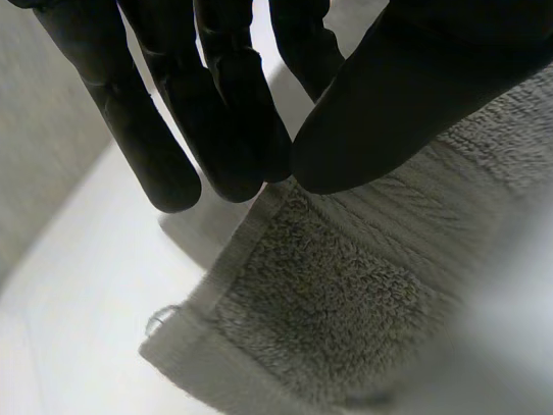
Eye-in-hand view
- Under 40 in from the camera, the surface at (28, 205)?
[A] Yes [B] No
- A
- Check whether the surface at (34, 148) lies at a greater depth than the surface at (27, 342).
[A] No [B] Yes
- B
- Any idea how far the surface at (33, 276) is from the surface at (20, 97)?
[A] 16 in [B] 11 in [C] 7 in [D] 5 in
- B
